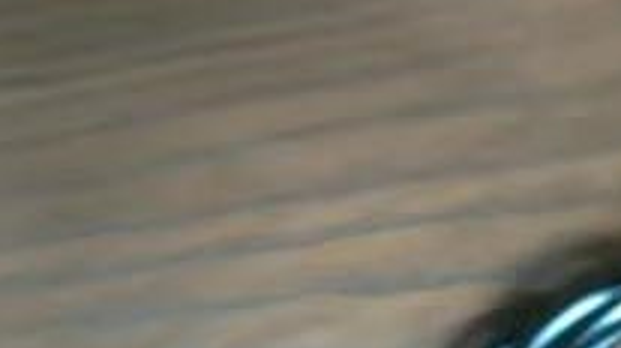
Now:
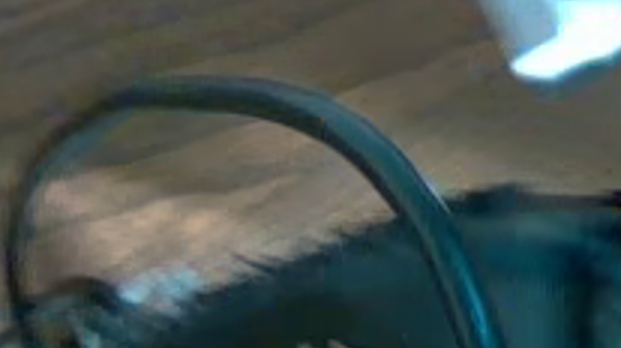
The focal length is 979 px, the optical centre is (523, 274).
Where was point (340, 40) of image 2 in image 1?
out of view
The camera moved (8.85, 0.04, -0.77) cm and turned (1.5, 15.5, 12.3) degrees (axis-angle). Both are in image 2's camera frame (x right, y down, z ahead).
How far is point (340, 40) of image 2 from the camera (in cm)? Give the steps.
Match in image 1: out of view, so can't triangulate
Estimated depth ≈ 35.6 cm
